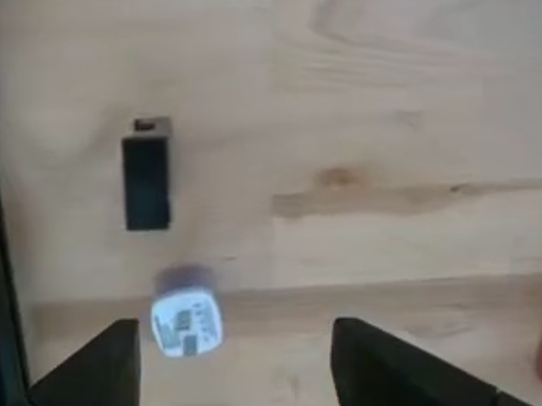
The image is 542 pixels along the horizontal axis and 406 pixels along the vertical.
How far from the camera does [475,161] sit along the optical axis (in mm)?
291

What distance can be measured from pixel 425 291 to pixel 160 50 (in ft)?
0.567

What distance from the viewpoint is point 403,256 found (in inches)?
11.77

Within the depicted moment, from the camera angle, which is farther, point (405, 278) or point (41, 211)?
point (405, 278)

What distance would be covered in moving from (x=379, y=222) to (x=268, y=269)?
57 millimetres

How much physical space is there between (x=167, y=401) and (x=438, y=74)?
0.205 meters

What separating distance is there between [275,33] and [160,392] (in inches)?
7.27

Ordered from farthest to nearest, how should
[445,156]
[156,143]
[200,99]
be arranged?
[445,156] > [200,99] > [156,143]

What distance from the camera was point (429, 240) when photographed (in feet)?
0.979

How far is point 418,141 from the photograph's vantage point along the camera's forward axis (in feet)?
0.933

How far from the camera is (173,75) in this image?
25.9cm

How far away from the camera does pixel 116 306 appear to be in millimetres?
283

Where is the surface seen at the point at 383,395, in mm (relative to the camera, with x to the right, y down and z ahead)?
(16, 28, 86)

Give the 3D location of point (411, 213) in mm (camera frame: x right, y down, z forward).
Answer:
(65, 5, 293)

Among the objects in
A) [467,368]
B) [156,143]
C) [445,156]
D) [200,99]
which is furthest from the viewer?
[467,368]

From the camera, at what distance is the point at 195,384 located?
0.988 ft

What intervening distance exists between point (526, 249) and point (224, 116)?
0.529 feet

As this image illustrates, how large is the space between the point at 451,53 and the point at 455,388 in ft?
0.731

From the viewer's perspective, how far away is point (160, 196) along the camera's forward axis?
0.789ft

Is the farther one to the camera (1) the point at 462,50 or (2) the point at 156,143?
(1) the point at 462,50

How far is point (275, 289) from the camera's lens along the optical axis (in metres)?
0.293

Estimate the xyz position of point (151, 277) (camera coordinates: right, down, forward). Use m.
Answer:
(-0.058, 0.036, 0.282)

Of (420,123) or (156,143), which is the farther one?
(420,123)
